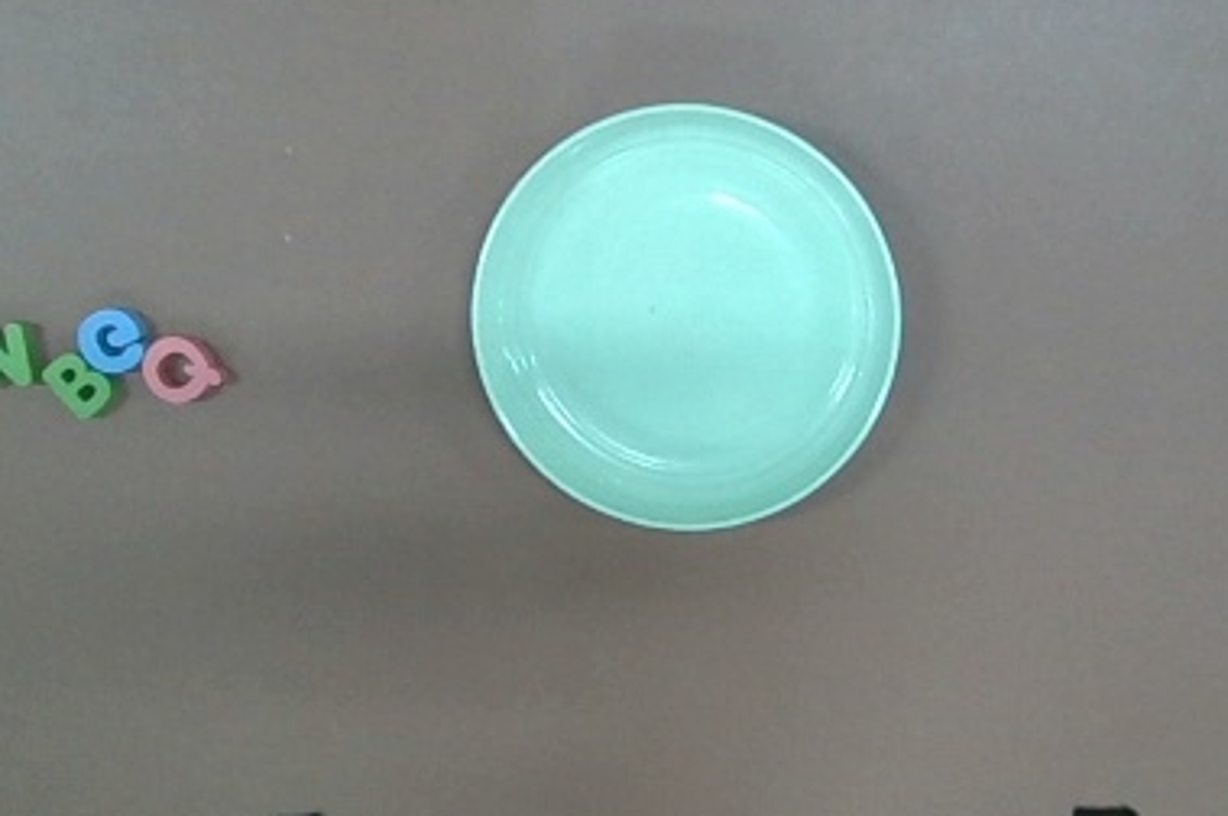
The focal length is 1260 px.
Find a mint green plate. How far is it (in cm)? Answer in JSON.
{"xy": [688, 289], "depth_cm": 59.8}
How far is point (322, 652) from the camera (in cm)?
63.8
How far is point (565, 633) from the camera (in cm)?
63.3
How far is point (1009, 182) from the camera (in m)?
0.59
